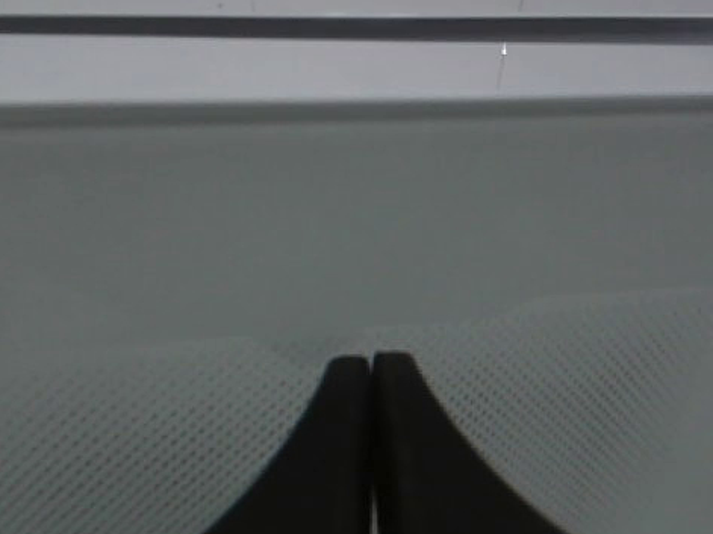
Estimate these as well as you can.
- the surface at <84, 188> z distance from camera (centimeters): 10
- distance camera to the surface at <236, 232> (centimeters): 11
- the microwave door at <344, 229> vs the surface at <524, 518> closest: surface at <524, 518>
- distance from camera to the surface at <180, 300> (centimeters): 11
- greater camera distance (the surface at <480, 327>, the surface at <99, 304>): surface at <480, 327>
